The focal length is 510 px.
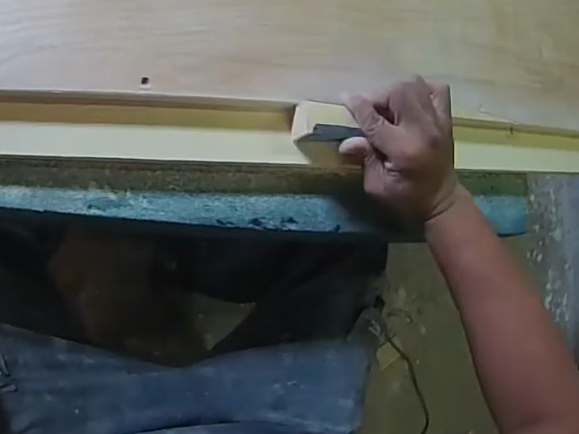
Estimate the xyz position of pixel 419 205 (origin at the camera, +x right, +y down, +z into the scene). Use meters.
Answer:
(0.124, -0.008, 0.474)

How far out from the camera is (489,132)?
595 mm

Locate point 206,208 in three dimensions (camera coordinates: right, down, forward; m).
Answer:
(-0.077, -0.008, 0.469)

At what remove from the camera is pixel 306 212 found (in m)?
0.510

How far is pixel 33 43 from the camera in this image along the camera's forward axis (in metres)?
0.375

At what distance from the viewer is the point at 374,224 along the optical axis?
53.7 centimetres

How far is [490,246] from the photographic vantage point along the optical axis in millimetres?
448

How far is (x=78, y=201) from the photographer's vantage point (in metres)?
0.421

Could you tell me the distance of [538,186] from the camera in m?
1.600

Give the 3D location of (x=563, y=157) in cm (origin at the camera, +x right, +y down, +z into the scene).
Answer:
(40.4, -6.7, 65.7)

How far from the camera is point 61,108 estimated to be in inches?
15.42

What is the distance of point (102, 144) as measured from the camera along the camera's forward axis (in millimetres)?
416
